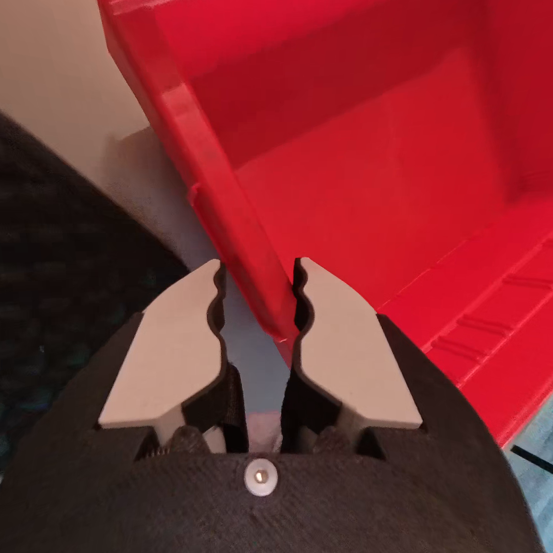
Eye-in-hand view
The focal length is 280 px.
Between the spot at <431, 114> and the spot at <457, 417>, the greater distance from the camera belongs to the spot at <431, 114>.
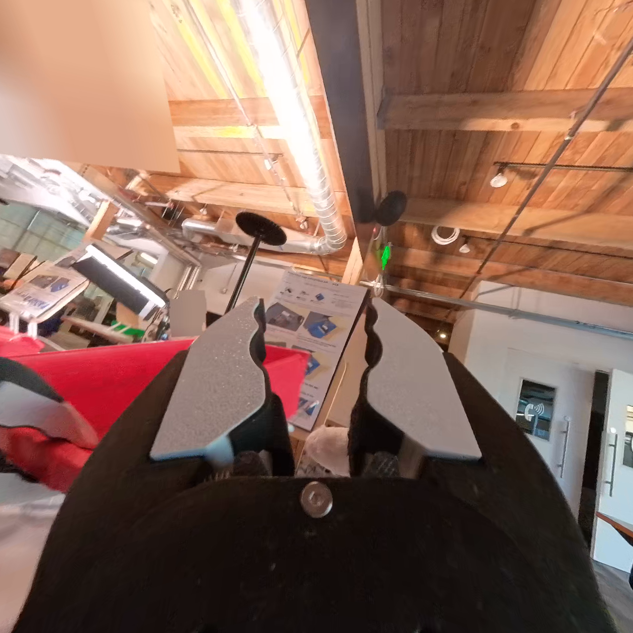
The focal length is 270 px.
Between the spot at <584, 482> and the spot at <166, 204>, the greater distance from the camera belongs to the spot at <166, 204>.
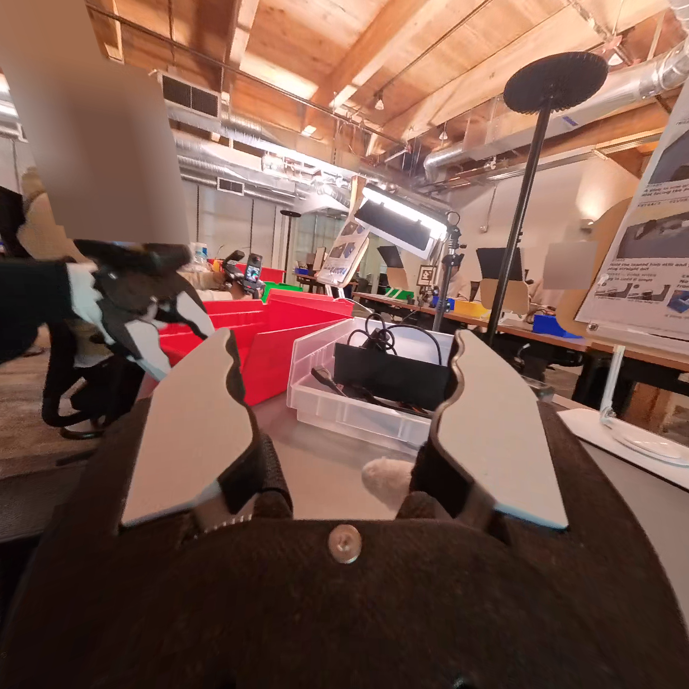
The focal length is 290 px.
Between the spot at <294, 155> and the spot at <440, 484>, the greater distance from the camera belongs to the spot at <294, 155>.
